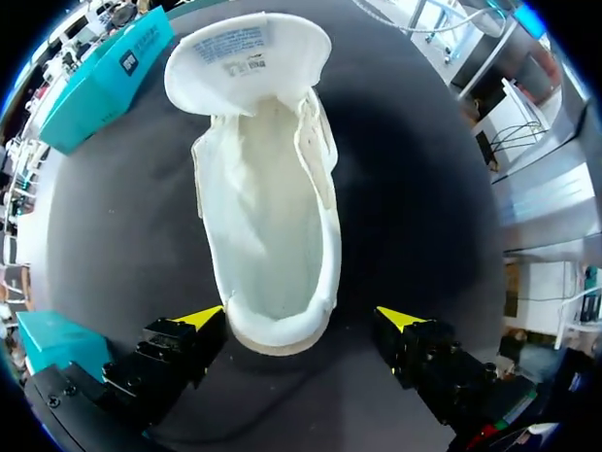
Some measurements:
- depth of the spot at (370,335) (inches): 7.4
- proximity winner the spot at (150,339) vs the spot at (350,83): spot at (150,339)
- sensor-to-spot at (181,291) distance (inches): 7.6
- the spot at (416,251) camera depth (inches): 8.0
